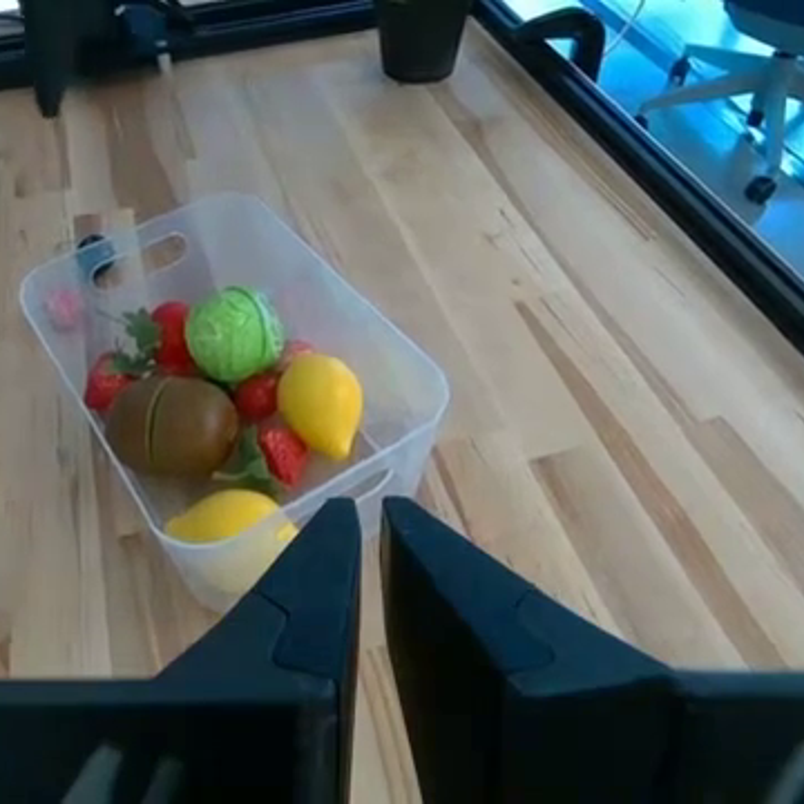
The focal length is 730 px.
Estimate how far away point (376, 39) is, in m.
0.704
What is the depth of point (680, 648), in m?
0.320
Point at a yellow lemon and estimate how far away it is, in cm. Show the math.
Pixel: (320, 389)
Opposite edges: (308, 442), (332, 358)
Size in pixels = √((332 − 308)² + (442 − 358)²) = 87 px
Physical size ≈ 4.0 cm
Distance from the camera = focal length × physical size ÷ size in pixels = 730 × 4.0 ÷ 87 = 33.6 cm
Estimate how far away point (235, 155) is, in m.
0.583
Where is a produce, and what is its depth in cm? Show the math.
Pixel: (170, 427)
Opposite edges: (108, 421), (235, 430)
Size in pixels = √((235 − 108)² + (430 − 421)²) = 127 px
Physical size ≈ 6.4 cm
Distance from the camera = focal length × physical size ÷ size in pixels = 730 × 6.4 ÷ 127 = 36.8 cm
